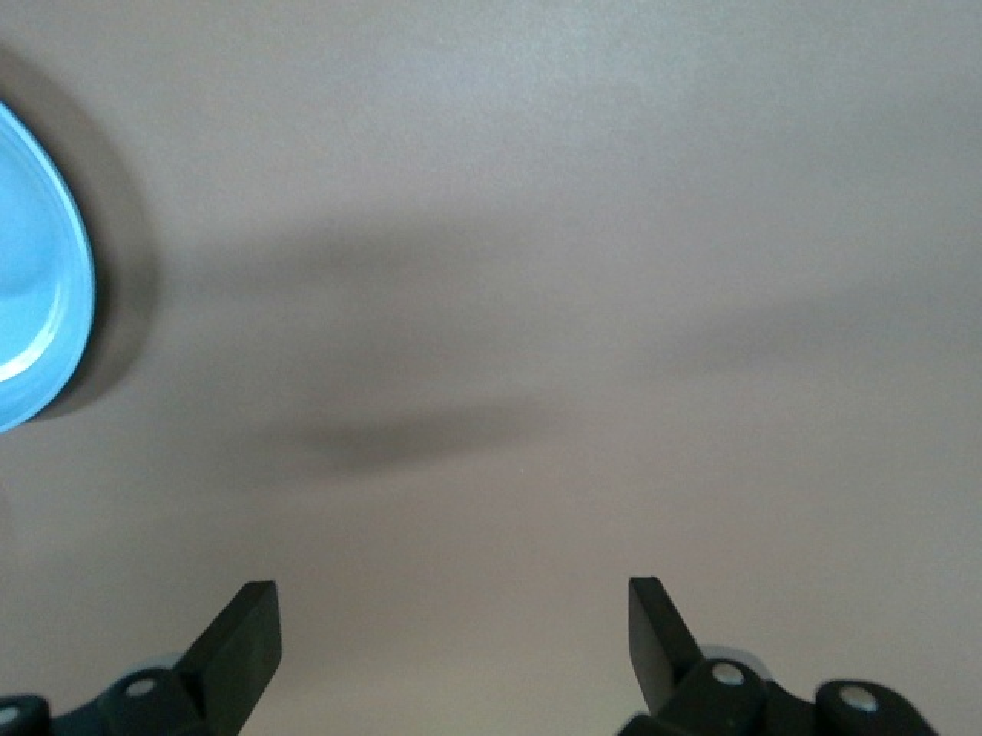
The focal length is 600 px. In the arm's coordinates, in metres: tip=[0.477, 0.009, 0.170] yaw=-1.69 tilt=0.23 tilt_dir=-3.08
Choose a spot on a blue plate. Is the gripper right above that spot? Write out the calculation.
Blue plate: pixel (46, 256)
Spot straight below the gripper: (457, 371)
Gap right in the image ≈ -0.198 m
Gap up in the image ≈ 0.068 m
Image right, in the arm's axes = (cos(yaw), sin(yaw)) = (cos(-1.69), sin(-1.69)) = (-0.119, -0.993)
Image up, in the arm's axes = (-sin(yaw), cos(yaw)) = (0.993, -0.119)
Move = gap right × image right + gap up × image up = -0.198 × (-0.119, -0.993) + 0.068 × (0.993, -0.119) = (0.091, 0.189) m
Target = tip + move = (0.477, 0.009) + (0.091, 0.189) = (0.568, 0.198) m
Distance to move = √(0.091² + 0.189²) = 0.210 m
Lined up (within 0.02 m)? 0.210 ≥ 0.02, so no
